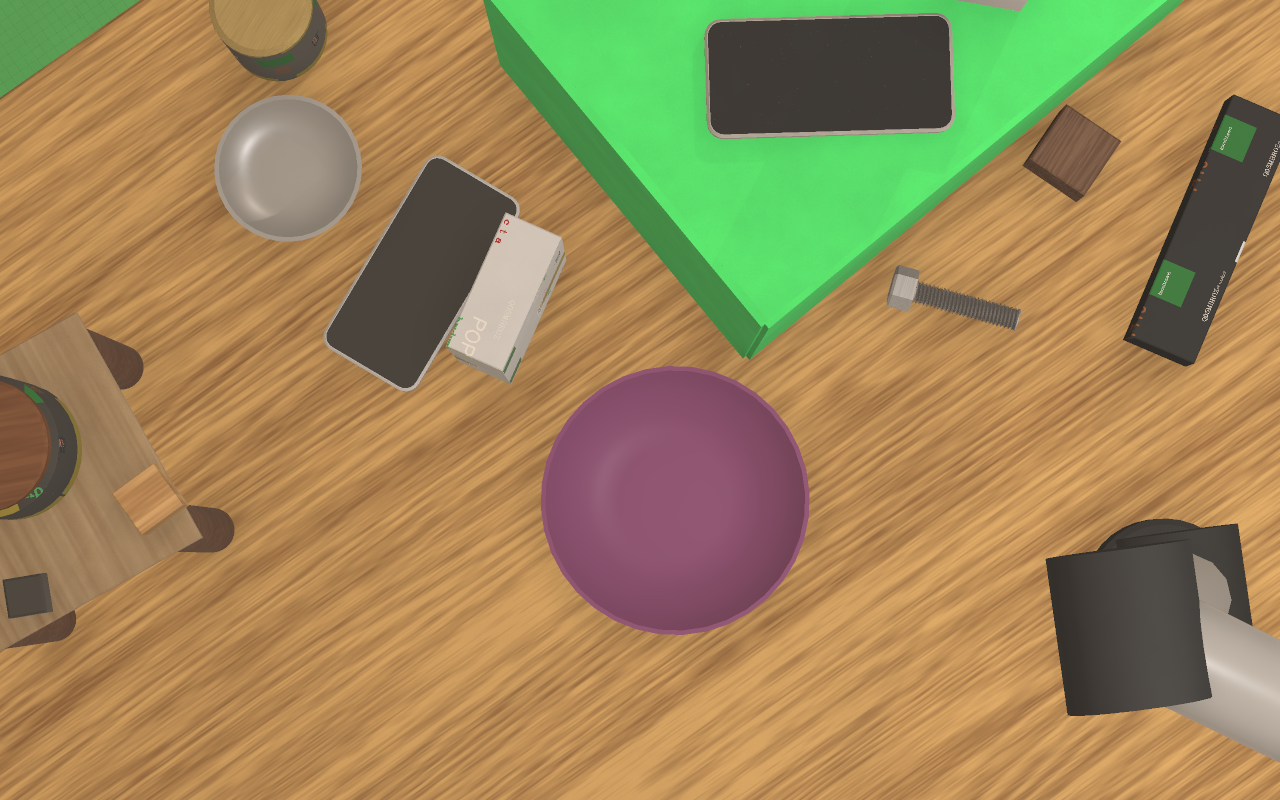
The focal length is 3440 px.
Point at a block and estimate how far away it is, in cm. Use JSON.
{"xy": [27, 595], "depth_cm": 204.9}
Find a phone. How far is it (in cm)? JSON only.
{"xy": [829, 76], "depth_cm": 199.0}
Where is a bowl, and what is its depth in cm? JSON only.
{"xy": [288, 168], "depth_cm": 230.8}
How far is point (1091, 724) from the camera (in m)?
2.30
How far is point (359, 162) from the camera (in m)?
2.29
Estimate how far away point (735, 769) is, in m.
2.29
